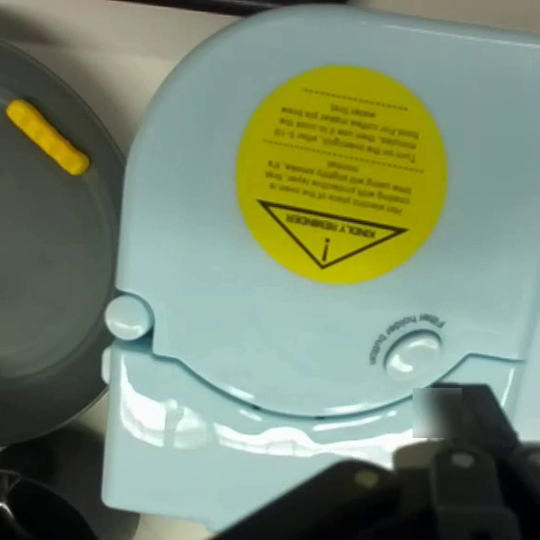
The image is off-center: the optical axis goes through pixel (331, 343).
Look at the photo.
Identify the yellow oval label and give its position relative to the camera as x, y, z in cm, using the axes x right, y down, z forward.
0.4, -5.8, 21.1
